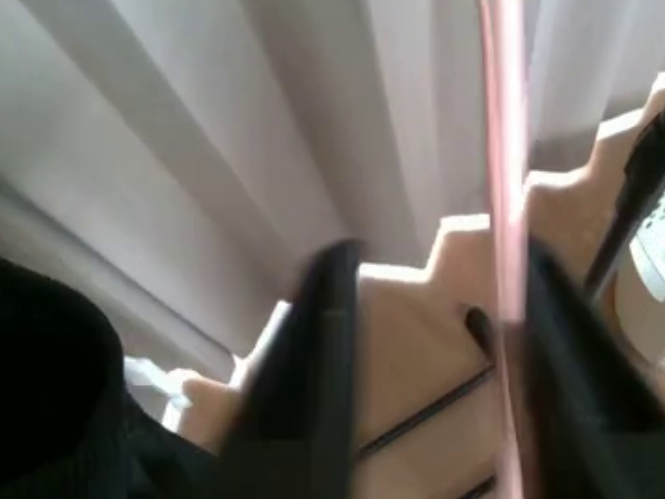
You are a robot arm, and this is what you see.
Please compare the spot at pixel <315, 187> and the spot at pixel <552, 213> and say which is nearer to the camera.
the spot at pixel <315, 187>
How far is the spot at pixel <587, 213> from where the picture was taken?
117.0 centimeters
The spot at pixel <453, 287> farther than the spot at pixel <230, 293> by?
18.3 centimeters
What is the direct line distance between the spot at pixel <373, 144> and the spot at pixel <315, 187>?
10.3 centimeters
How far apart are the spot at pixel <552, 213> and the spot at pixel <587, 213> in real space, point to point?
6.8 centimeters
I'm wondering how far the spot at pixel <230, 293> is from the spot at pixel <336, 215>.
21.0 centimeters
